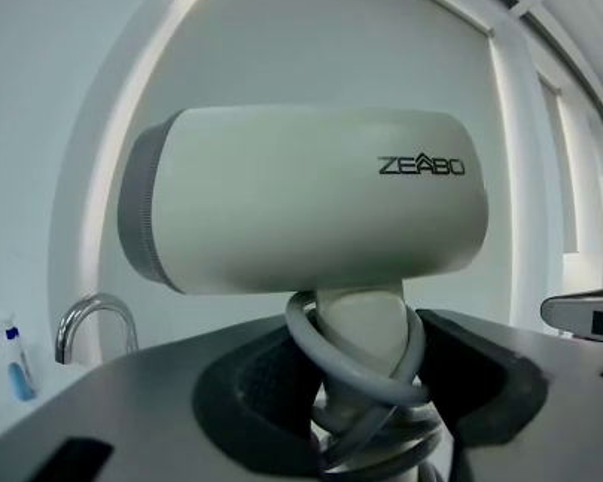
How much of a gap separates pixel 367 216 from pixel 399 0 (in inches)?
48.41

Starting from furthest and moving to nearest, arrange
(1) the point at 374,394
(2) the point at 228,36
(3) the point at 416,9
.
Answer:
(3) the point at 416,9 > (2) the point at 228,36 > (1) the point at 374,394

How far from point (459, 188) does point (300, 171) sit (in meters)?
0.06

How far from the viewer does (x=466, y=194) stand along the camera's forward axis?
0.06m

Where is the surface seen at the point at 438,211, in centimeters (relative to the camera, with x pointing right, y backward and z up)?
(4.5, -6.5, 0.9)

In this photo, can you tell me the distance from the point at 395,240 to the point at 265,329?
0.181 feet

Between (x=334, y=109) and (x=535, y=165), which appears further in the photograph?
(x=535, y=165)

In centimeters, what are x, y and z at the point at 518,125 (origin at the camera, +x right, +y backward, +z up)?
(102.6, -65.7, 53.9)

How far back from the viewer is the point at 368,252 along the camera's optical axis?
0.07 metres

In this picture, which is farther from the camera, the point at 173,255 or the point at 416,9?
the point at 416,9

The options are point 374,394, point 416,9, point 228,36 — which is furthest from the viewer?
point 416,9

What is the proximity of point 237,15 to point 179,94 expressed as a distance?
32.6cm

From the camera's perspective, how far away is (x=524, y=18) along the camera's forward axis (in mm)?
536

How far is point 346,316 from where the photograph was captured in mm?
81

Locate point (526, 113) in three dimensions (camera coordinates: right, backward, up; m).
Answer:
(1.044, -0.607, 0.589)

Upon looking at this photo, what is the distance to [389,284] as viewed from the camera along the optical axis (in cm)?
8.4

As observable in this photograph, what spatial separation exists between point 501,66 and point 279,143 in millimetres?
1522

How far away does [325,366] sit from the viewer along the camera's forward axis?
74mm

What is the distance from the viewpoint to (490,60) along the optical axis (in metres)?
0.69

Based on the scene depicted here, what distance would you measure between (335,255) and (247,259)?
0.03 meters

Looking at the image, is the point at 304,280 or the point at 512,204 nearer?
the point at 304,280

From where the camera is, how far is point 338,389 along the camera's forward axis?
8.3 cm

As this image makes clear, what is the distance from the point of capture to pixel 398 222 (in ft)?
0.22
